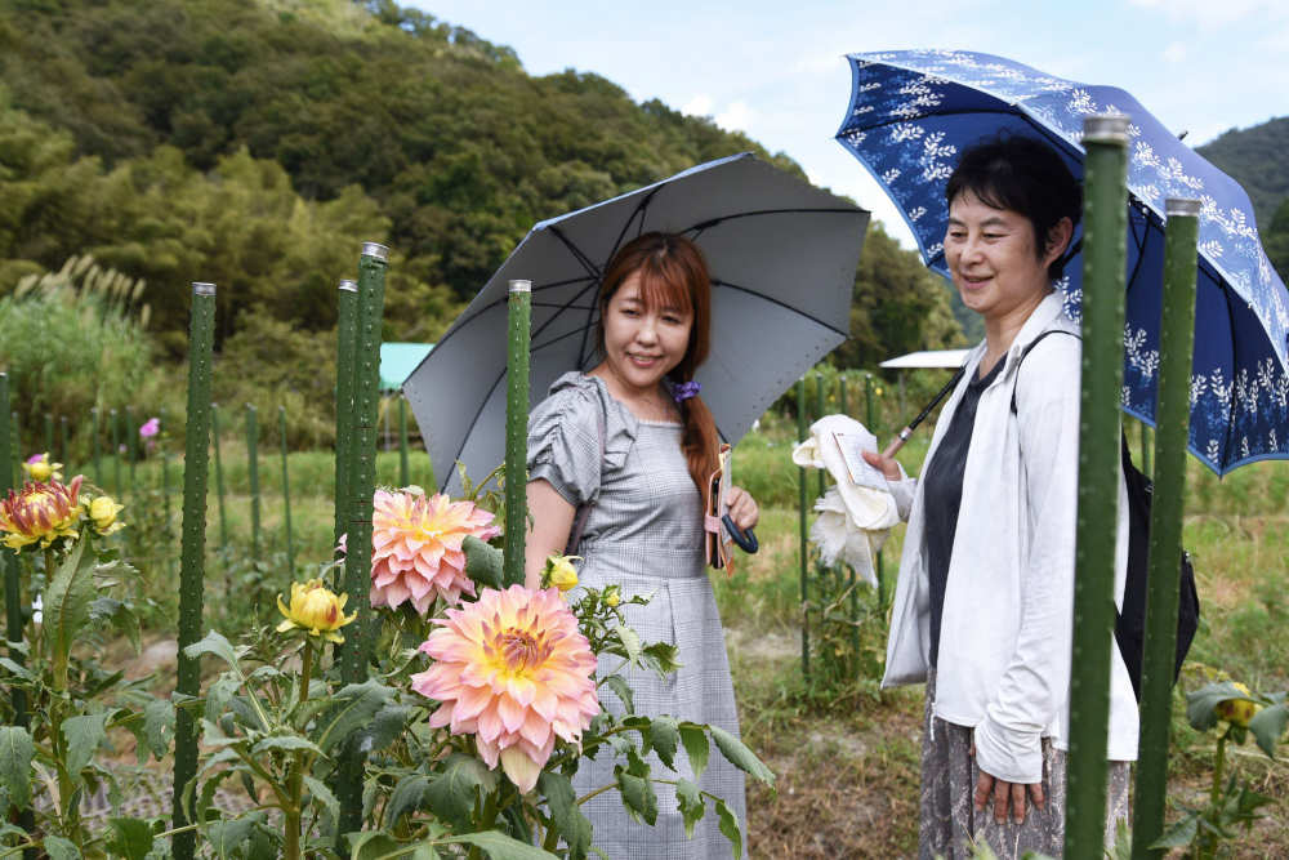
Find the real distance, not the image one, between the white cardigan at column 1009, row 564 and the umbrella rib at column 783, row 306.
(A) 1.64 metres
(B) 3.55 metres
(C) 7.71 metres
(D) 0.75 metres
D
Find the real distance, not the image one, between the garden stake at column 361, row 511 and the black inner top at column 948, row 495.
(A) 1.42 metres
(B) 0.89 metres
B
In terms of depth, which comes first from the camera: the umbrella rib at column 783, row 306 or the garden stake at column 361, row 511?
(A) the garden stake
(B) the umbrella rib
A
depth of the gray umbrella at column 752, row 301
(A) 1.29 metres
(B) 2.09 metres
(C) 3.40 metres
B
